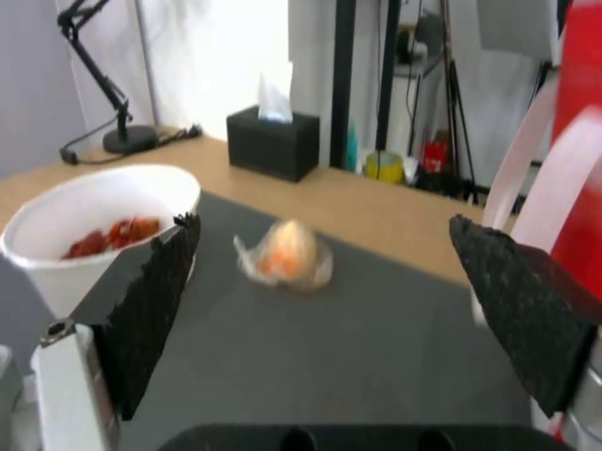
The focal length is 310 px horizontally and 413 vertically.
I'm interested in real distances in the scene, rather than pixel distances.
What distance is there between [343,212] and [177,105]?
679mm

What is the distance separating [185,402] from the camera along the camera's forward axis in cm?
32.4

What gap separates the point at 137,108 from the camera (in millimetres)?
1029

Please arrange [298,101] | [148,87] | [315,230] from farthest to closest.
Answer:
[148,87], [298,101], [315,230]

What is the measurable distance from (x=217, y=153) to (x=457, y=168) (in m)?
2.220

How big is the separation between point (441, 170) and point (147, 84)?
2.189m

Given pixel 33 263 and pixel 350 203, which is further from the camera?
pixel 350 203

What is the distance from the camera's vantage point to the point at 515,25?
1.384 m

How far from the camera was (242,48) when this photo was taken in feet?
2.687

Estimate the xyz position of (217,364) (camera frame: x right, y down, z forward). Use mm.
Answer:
(-99, 123, 359)

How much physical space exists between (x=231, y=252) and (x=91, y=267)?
0.691ft

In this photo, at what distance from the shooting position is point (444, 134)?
2.661m

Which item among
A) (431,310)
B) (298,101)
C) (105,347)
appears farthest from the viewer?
(298,101)

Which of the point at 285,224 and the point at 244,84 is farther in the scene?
the point at 244,84

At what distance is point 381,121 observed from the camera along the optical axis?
4.542ft

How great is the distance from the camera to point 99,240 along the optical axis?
1.539ft

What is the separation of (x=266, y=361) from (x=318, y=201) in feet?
1.132

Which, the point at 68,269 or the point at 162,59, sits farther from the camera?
the point at 162,59

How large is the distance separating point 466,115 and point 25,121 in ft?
9.308

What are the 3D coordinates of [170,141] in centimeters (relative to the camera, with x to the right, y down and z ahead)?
(-39.2, -18.9, 91.3)

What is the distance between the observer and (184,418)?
312 millimetres

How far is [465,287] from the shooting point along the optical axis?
455 mm

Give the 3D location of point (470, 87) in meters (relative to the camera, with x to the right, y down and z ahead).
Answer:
(1.388, -0.855, 2.511)
